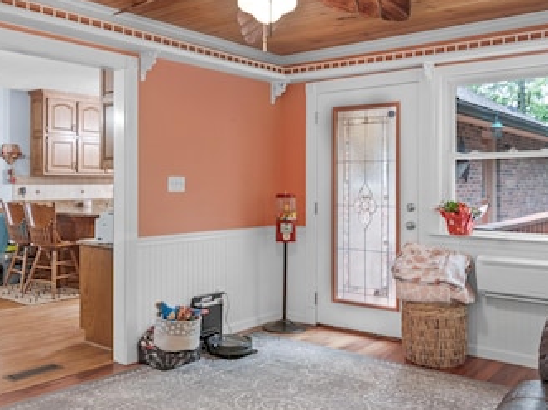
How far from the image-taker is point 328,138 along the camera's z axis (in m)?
5.15

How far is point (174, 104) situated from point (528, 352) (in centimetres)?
317

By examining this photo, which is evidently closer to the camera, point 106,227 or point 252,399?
point 252,399

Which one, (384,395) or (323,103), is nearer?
(384,395)

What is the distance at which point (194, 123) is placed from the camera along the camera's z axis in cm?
461

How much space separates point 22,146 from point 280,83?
4.59 metres

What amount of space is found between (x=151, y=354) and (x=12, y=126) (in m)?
5.28

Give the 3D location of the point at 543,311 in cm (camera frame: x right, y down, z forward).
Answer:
(187, 74, 400)

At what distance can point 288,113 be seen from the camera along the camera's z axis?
212 inches

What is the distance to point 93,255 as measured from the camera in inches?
182

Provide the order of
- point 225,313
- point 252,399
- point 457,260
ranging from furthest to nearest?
point 225,313, point 457,260, point 252,399

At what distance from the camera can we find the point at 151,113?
4.27 metres

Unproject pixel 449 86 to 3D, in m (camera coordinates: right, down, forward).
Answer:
(1.37, -0.92, 4.44)

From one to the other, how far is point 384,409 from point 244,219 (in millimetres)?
2265

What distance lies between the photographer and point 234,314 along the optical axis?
16.4 feet

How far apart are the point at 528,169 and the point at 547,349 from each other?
7.27 ft

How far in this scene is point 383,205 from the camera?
15.9 ft

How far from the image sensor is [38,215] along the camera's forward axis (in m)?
6.43

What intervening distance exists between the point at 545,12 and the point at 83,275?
3.98 metres

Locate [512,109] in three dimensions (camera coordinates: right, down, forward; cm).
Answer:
(177, -71, 423)

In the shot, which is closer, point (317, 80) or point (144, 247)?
point (144, 247)

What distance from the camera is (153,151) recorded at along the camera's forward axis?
14.1 ft

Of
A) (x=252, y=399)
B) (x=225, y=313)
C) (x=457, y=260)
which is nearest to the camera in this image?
(x=252, y=399)
